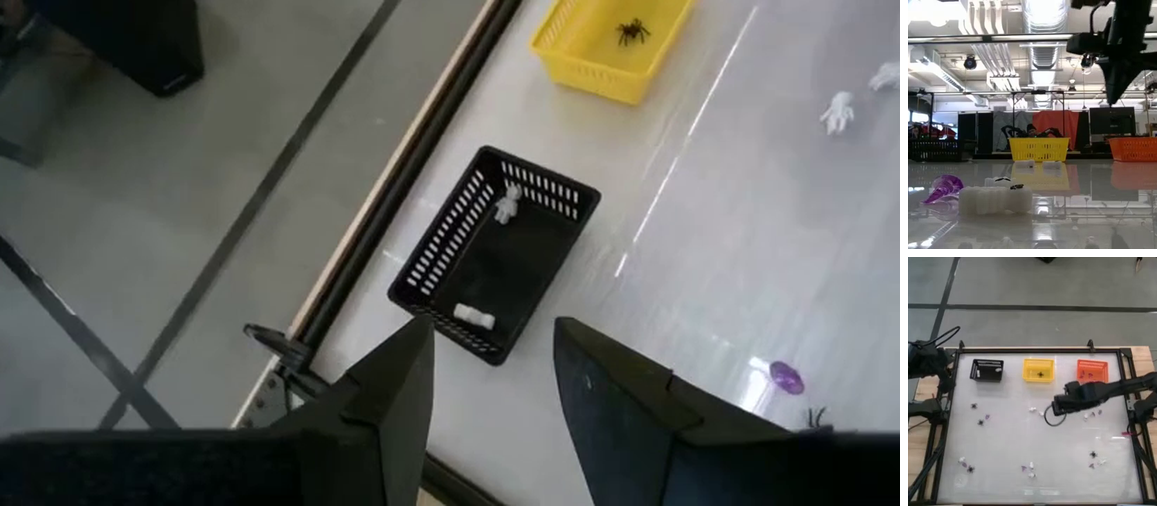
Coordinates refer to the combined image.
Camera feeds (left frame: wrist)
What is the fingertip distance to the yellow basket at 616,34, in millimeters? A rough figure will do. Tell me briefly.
442 millimetres in a straight line.
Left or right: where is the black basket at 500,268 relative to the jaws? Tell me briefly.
It's right for the black basket at 500,268.
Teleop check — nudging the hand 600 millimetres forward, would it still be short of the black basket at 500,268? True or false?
False.
